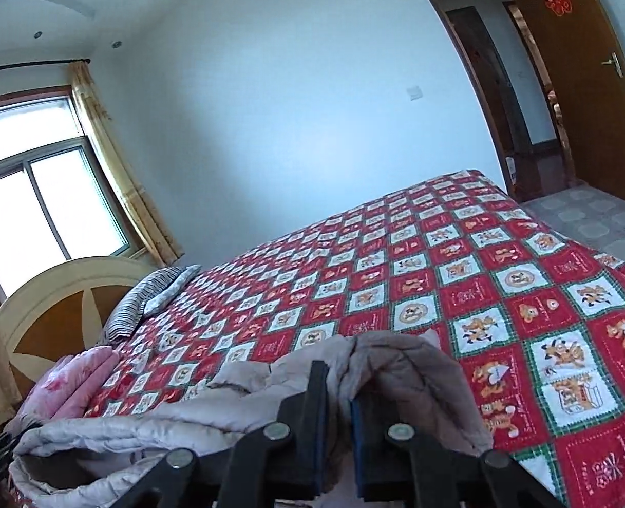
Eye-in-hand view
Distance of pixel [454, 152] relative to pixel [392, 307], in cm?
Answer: 194.8 cm.
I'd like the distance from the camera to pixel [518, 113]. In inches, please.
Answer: 120.9 in.
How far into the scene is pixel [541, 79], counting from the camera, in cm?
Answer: 280.9 cm.
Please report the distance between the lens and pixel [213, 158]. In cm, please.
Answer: 243.9 cm.
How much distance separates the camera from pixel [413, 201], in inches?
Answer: 44.1 in.
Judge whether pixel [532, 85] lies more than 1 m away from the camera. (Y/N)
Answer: Y.
